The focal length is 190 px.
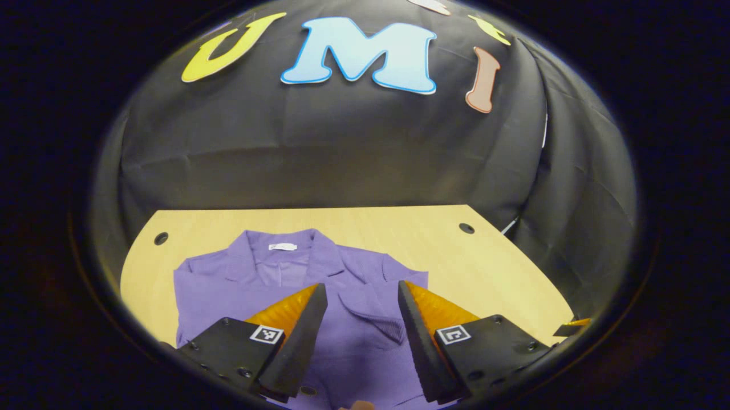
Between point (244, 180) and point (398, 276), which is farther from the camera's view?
point (244, 180)

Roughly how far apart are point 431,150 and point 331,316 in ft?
1.716

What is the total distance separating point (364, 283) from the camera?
30.4 centimetres

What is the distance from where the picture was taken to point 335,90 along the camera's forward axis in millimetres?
350

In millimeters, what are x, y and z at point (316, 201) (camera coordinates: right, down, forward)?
(-139, -24, 511)

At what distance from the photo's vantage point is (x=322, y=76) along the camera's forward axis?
321 mm

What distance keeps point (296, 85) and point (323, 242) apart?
42.7 cm

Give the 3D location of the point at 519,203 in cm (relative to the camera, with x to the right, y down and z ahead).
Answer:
(70.2, -2.5, 60.4)

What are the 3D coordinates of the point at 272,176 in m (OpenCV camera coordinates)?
(-0.249, -0.097, 0.440)

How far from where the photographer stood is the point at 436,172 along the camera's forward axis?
53.5cm

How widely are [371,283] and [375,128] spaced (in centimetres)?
40.5

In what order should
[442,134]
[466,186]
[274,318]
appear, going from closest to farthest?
1. [274,318]
2. [442,134]
3. [466,186]

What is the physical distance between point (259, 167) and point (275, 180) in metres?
0.063

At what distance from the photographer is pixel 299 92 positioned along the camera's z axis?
1.103 ft

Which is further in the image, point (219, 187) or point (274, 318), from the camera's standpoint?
point (219, 187)

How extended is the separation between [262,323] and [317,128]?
44.7 centimetres

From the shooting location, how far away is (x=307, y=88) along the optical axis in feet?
1.097

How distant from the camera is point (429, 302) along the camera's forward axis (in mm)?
105

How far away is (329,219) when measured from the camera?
1.553ft

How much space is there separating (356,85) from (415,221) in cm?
44.8

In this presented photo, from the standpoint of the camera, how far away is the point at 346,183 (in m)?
0.499

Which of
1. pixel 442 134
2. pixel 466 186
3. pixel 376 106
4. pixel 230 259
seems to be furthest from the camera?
pixel 466 186
